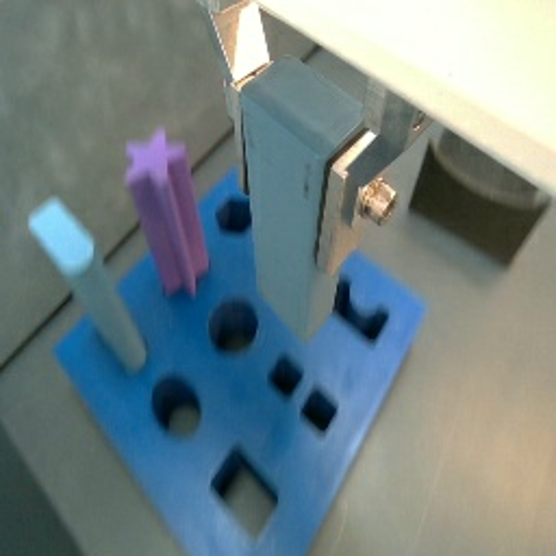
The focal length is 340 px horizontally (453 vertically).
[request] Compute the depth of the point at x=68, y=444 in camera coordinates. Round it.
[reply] ~30 centimeters
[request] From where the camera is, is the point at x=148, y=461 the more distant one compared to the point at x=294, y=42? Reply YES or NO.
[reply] NO
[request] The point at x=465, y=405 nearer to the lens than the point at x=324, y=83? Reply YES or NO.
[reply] NO
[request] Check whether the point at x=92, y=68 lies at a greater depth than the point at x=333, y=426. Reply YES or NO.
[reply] YES
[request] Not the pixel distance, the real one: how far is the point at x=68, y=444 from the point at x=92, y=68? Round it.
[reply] ~30 centimeters
